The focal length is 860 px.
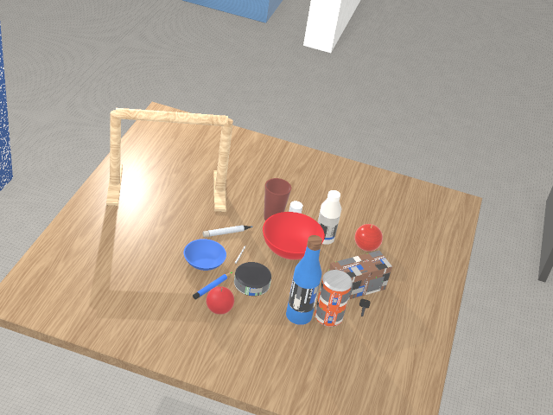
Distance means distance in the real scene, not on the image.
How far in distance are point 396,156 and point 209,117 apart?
2.034m

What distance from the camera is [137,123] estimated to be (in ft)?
8.033

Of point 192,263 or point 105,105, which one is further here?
point 105,105

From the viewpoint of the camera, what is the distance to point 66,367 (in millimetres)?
2828

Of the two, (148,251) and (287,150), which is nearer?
(148,251)

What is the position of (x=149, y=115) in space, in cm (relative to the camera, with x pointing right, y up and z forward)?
(-30.7, 22.2, 207.7)

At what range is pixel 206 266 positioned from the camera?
6.669 feet

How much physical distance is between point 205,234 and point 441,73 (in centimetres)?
287.4

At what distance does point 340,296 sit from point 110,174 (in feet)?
2.301

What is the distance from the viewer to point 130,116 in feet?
6.800

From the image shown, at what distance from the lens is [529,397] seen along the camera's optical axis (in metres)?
2.991

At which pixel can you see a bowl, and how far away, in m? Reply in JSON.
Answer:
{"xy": [290, 233], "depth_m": 2.156}

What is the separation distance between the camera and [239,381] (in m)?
1.790

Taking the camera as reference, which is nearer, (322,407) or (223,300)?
(322,407)

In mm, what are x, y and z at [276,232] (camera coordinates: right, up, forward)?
(-1, -61, 2143)

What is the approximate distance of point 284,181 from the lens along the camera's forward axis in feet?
7.096

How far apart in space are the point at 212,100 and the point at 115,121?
2105 mm

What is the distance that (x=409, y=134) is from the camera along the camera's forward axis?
4.160 metres
